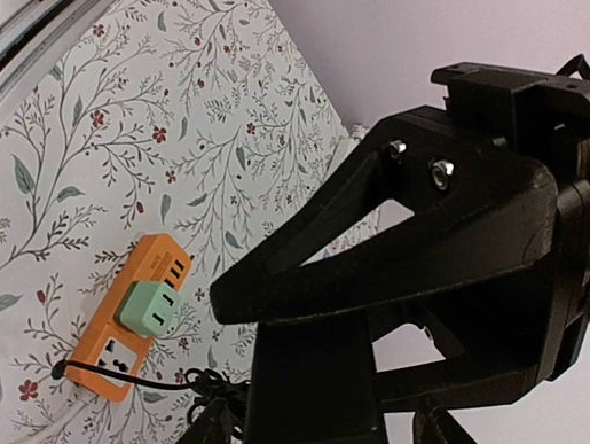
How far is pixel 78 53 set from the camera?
0.306 m

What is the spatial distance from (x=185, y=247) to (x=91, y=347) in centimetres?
16.0

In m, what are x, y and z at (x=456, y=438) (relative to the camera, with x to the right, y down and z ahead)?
(0.032, 0.044, 0.065)

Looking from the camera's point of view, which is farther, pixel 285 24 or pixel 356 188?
pixel 285 24

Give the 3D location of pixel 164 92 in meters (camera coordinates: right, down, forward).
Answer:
(-0.145, -0.141, 0.399)

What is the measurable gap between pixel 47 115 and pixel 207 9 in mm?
279

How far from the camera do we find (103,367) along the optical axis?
0.279m

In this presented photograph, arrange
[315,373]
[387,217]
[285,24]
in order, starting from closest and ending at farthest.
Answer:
1. [315,373]
2. [285,24]
3. [387,217]

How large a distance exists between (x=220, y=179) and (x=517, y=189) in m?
0.427

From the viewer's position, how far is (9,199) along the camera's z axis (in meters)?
0.252

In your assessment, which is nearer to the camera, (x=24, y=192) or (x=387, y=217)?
(x=24, y=192)

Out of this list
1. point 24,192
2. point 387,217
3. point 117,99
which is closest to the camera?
point 24,192

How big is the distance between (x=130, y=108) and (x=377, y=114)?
0.577m

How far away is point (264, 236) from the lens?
0.536 m

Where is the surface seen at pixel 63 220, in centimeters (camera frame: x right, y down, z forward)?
(-19.7, 0.0, 29.4)

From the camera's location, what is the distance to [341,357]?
0.076m

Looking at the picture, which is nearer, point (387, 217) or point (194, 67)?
point (194, 67)

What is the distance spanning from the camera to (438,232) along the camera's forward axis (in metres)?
0.074

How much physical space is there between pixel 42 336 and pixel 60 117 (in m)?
0.185

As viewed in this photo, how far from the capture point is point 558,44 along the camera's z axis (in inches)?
21.20

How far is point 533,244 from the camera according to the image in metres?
0.073

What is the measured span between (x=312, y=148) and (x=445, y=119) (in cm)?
57.5

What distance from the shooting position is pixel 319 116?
70.4cm
